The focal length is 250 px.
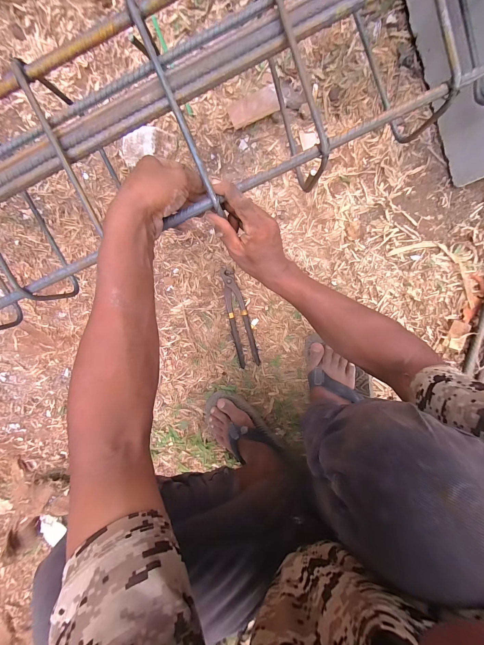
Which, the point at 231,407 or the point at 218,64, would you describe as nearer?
the point at 218,64

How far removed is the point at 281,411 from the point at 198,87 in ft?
1.901

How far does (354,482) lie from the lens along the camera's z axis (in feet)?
0.618

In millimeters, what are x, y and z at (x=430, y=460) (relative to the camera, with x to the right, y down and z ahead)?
(122, 89, 159)

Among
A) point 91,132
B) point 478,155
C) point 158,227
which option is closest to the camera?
point 158,227

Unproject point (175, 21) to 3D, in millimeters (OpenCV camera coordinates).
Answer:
(-126, -568, 462)

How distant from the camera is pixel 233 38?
0.276 meters

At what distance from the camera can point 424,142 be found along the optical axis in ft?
1.589

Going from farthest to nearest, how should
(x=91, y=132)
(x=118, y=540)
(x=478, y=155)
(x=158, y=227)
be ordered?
(x=478, y=155) > (x=91, y=132) > (x=158, y=227) > (x=118, y=540)

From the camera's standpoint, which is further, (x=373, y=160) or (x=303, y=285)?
(x=373, y=160)

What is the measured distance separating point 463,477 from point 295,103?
0.622 m

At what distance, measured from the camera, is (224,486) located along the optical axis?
37.3 centimetres

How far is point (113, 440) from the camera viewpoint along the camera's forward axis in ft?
0.703

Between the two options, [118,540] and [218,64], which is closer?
[118,540]

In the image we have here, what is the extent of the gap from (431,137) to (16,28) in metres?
0.848

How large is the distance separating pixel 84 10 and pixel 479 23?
0.685m

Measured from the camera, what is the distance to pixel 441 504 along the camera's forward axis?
146mm

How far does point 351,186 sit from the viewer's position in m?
0.500

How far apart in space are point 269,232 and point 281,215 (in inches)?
9.21

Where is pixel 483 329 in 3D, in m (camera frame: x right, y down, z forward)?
(0.488, 0.014, 0.497)

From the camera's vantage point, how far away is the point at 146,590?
159 millimetres

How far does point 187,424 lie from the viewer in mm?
595

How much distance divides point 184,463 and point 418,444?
57.3cm
